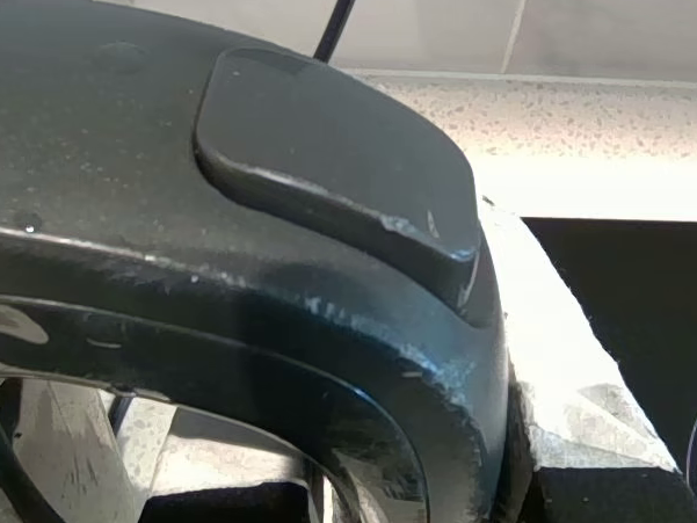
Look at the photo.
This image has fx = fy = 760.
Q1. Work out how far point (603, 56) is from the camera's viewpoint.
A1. 40.8 centimeters

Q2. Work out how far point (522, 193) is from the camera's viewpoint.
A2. 41.9 centimeters

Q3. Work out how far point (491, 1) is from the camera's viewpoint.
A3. 37.9 centimeters

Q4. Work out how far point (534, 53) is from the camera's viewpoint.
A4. 40.3 centimeters

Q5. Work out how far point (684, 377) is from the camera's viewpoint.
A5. 34.2 centimeters

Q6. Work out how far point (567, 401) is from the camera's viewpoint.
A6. 9.0 centimeters

